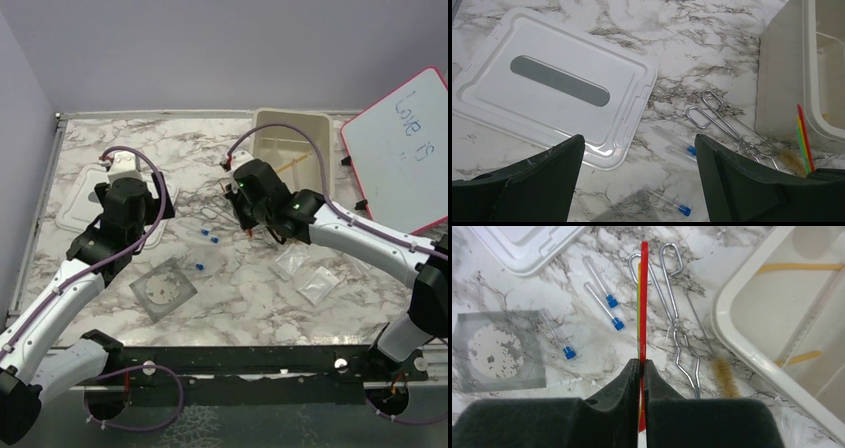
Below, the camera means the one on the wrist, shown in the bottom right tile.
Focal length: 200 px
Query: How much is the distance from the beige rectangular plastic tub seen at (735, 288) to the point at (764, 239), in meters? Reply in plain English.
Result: The vector from the beige rectangular plastic tub seen at (735, 288) to the point at (764, 239) has a length of 0.046 m.
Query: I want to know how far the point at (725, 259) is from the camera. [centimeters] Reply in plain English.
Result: The distance between the lens and the point at (725, 259) is 29.6 cm.
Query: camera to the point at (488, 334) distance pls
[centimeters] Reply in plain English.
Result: From the viewpoint of this photo, the point at (488, 334) is 29.8 cm away.
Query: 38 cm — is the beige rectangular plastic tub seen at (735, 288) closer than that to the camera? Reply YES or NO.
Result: YES
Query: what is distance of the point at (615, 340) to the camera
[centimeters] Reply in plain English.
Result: From where the picture was taken, the point at (615, 340) is about 29.9 cm away.
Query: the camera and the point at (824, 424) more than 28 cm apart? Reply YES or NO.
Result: NO
